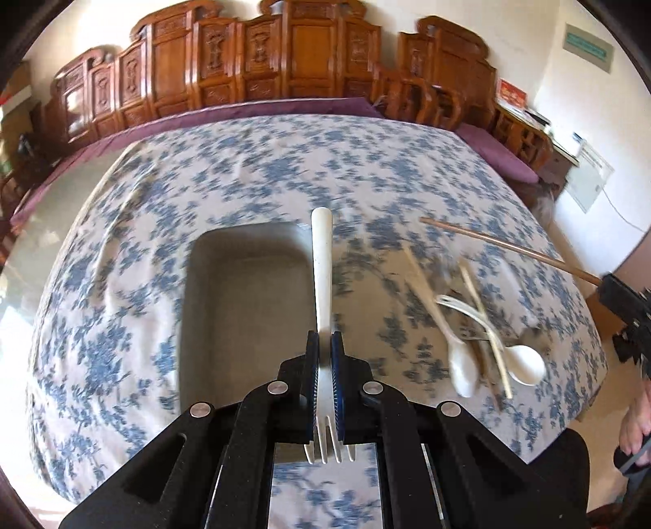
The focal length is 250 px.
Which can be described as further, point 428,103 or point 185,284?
point 428,103

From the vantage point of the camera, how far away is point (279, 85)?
0.938 m

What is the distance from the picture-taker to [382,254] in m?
0.302

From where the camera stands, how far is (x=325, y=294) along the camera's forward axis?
0.128m

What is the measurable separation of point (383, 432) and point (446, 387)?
0.641 feet

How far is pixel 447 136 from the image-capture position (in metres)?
0.609

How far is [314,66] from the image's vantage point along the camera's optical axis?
35.15 inches

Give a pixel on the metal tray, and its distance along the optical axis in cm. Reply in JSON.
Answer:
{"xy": [244, 301], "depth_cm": 24.8}

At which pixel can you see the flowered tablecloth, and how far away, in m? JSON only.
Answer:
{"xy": [285, 179], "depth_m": 0.375}

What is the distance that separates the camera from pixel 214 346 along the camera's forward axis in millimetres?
217

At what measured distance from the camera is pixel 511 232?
368 millimetres

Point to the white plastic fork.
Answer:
[322,269]

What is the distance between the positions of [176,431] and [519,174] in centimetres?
132.6

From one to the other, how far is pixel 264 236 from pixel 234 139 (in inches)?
14.00

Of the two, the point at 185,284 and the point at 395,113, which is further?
the point at 395,113

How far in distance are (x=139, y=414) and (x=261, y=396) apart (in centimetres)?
20.5

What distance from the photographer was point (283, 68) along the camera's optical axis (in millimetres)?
881

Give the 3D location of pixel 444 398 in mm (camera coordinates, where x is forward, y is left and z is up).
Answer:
(206, -118, -120)

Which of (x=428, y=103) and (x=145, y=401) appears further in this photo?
(x=428, y=103)

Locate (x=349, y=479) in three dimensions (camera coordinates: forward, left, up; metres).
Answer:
(0.160, -0.020, -0.171)
